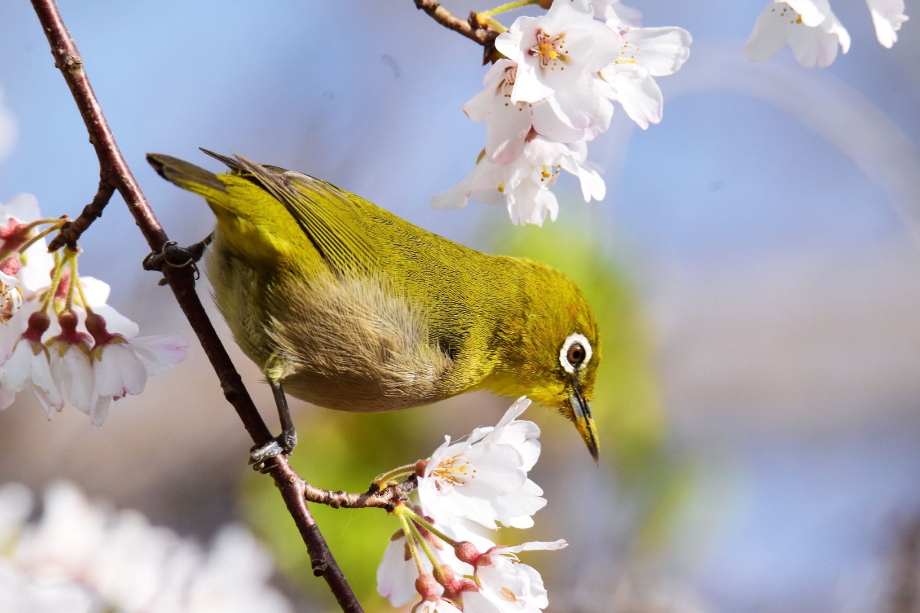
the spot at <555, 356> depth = 0.269 m.
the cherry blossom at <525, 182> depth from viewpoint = 0.228 m.
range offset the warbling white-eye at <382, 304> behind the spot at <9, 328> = 0.039 m.
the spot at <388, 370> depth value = 0.242 m.
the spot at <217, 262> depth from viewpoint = 0.239 m.
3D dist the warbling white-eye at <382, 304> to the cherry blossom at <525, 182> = 0.041 m.
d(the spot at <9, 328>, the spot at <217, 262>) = 0.046 m.
